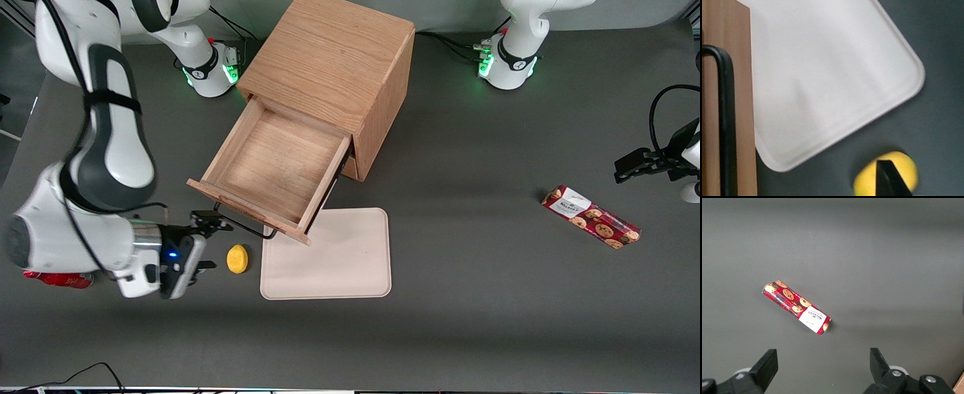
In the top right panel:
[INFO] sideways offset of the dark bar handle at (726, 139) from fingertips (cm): left 3
